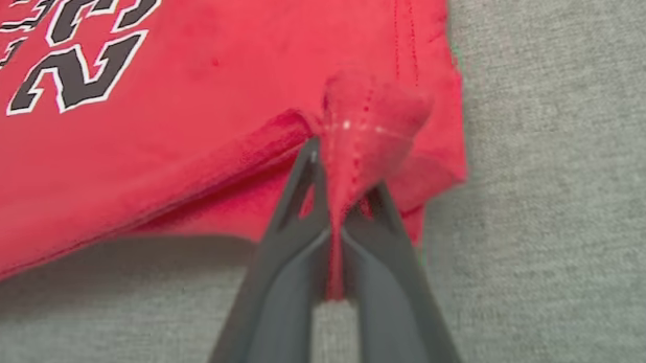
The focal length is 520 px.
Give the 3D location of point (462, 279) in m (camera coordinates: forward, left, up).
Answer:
(0.141, -0.037, -0.026)

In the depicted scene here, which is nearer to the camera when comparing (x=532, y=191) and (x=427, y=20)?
(x=532, y=191)

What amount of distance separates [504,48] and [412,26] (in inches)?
1.17

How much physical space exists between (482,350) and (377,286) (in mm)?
74

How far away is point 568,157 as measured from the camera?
139mm

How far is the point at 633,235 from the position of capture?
12.7 cm

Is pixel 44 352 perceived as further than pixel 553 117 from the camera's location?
Yes

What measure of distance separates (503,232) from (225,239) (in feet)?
0.29

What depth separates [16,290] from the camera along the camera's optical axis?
0.21 metres

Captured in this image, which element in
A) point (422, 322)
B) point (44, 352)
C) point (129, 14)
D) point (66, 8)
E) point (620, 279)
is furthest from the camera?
point (66, 8)

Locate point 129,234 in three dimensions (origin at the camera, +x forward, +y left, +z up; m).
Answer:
(0.177, 0.066, -0.018)

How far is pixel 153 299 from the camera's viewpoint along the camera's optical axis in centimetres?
17.9

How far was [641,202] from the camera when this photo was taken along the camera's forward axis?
0.13m

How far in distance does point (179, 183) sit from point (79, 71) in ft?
0.37

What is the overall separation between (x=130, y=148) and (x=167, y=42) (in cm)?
5.4

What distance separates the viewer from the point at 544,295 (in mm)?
132

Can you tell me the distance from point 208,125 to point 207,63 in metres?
0.03

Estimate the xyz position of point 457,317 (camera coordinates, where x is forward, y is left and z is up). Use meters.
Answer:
(0.139, -0.035, -0.035)

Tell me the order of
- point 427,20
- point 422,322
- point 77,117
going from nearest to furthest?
point 422,322 → point 427,20 → point 77,117

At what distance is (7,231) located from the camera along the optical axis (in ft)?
0.63

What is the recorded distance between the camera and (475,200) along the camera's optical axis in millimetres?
146

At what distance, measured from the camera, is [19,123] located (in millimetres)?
239

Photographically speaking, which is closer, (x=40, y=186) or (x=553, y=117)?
(x=553, y=117)
